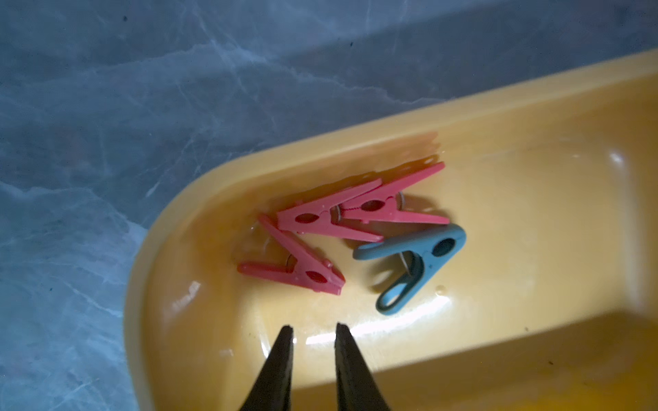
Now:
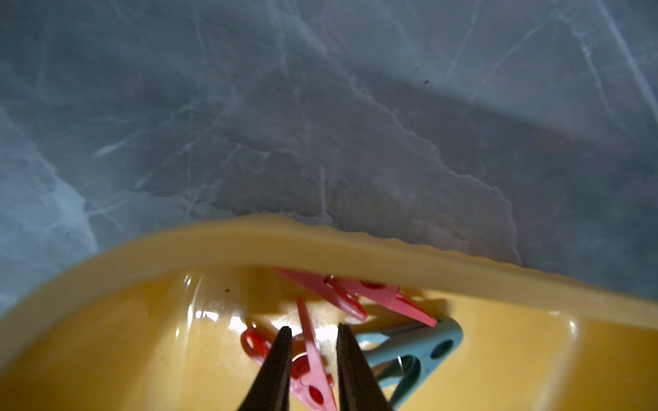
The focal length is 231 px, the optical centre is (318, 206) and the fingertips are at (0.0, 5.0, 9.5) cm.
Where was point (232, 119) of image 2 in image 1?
[219, 137]
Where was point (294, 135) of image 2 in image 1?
[265, 129]
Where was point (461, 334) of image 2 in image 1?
[463, 234]
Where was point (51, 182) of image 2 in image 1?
[126, 226]
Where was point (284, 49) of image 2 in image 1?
[238, 74]
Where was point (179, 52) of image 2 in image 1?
[174, 109]
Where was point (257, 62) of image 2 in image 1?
[223, 91]
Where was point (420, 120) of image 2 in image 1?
[358, 74]
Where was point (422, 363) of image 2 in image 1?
[424, 260]
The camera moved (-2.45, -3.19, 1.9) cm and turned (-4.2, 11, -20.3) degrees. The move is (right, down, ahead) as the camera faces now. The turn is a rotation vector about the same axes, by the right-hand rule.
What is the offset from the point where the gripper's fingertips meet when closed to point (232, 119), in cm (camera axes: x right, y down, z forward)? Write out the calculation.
Match in image 1: (219, 137)
Lens distortion: small
With the camera's turn undone = (219, 137) rotated by (4.2, -11, 20.3) degrees = (197, 68)
Disparity in y = 68 − 119 = -51 px
Pixels from centre = 68 − 206 = -138 px
Depth = (focal length × move down − pixels from centre × move ahead) ÷ disparity = (231 × (-3.19) − (-138) × 1.9) ÷ (-51) = (-736.89 − (-262.2)) ÷ (-51) = -474.69 ÷ (-51) = 9.3 cm
Right of the camera ≈ -3.5 cm
Down from the camera ≈ -3.3 cm
From the fingertips = (right, down, depth) − fingertips = (-3.5, -3.3, 9.3) − (0.0, 5.0, 9.5) = (-3.5, -8.3, -0.2) cm
Between the fingers? no
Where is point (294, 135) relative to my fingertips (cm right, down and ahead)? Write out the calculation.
Match in image 1: (265, 129)
Lens distortion: small
With the camera's turn undone = (265, 129) rotated by (4.2, -11, 20.3) degrees = (251, 82)
Disparity in y = 82 − 135 = -53 px
Pixels from centre = 82 − 206 = -124 px
Depth = (focal length × move down − pixels from centre × move ahead) ÷ disparity = (231 × (-3.19) − (-124) × 1.9) ÷ (-53) = (-736.89 − (-235.6)) ÷ (-53) = -501.29 ÷ (-53) = 9.5 cm
Right of the camera ≈ -1.0 cm
Down from the camera ≈ -2.7 cm
From the fingertips = (right, down, depth) − fingertips = (-1.0, -2.7, 9.5) − (0.0, 5.0, 9.5) = (-1.0, -7.7, 0.0) cm
Between the fingers? no
